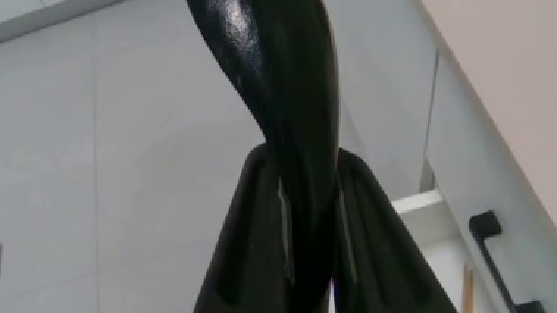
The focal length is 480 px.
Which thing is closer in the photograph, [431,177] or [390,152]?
[431,177]

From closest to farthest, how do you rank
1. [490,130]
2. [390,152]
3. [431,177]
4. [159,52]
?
[490,130], [431,177], [390,152], [159,52]

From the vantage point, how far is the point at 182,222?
125.0cm

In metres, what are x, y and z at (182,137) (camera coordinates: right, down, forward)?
(-0.275, -0.055, 1.381)

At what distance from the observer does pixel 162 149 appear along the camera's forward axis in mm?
1381

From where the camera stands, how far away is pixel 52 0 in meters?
1.642

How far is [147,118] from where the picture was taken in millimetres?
1455

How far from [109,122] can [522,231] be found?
1.346m

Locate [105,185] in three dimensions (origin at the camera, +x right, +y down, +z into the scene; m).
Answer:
(-0.502, 0.085, 1.377)

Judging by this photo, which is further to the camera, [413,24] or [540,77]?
[413,24]

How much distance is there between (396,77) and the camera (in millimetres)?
603

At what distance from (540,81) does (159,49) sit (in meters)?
1.402

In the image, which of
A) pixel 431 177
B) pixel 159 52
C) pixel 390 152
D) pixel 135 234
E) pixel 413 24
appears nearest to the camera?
pixel 413 24

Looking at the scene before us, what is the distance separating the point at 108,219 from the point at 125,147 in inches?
8.93

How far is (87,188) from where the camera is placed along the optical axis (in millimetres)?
1389

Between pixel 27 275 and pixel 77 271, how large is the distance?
0.161 metres

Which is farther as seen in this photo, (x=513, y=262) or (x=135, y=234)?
(x=135, y=234)

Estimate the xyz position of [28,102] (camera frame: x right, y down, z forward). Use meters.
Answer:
(-0.860, -0.187, 1.638)

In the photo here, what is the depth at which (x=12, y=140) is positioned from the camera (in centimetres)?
157.2

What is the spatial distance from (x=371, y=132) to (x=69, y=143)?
3.371ft

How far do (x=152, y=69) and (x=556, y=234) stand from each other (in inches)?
56.02

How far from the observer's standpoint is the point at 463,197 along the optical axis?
46.9cm

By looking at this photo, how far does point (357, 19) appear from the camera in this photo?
71.5cm
